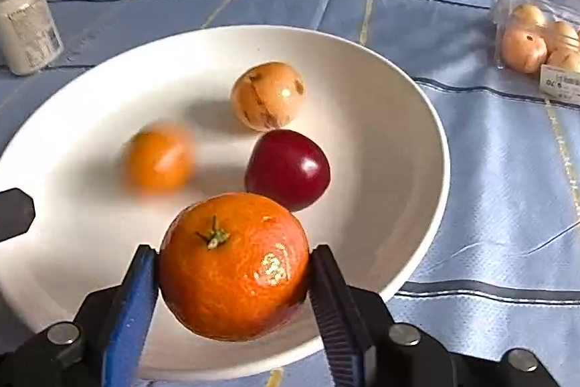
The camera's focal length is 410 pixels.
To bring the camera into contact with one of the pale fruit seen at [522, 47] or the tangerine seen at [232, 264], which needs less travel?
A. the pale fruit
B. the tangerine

B

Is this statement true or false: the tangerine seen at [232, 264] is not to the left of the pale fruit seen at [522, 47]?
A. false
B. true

A

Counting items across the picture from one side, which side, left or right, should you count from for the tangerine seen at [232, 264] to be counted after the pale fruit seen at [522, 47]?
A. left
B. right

B

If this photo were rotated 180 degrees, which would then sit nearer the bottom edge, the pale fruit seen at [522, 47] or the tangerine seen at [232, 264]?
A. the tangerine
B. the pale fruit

B

